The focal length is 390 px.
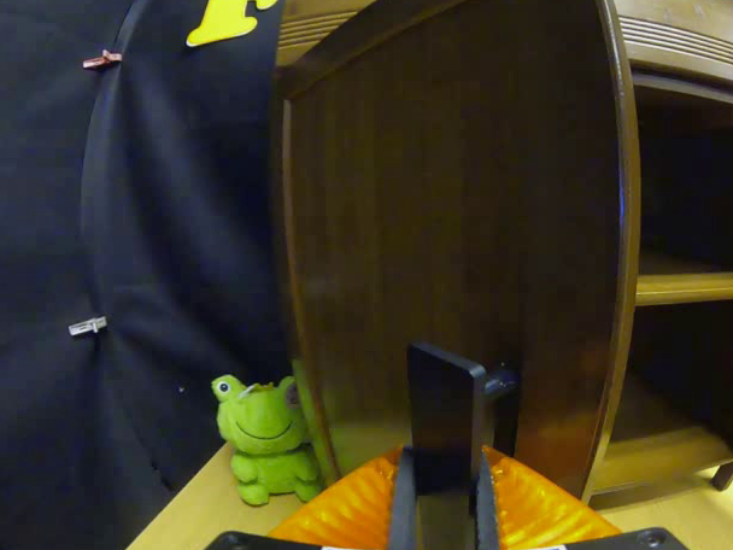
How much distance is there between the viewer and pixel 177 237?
1.448 feet

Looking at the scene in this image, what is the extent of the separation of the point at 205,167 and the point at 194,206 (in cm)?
5.5

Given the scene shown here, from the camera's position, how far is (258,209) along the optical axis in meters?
0.419

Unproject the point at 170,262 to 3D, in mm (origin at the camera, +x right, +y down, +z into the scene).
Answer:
(-253, -17, 450)

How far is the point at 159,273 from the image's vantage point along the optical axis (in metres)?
0.455

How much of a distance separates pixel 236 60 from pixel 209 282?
303 millimetres

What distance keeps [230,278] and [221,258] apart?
0.093 feet

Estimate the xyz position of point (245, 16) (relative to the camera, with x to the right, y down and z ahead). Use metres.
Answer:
(-0.169, -0.351, 0.355)

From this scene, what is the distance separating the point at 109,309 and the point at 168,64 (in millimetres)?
359

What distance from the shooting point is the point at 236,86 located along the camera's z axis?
384mm

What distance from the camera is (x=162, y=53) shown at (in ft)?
1.257

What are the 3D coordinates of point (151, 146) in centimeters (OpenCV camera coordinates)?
(-28.2, -17.8, 41.2)

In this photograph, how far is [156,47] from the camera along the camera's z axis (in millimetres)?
379

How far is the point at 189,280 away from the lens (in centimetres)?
45.4

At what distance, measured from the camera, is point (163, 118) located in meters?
0.404

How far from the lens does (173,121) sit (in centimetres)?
40.5
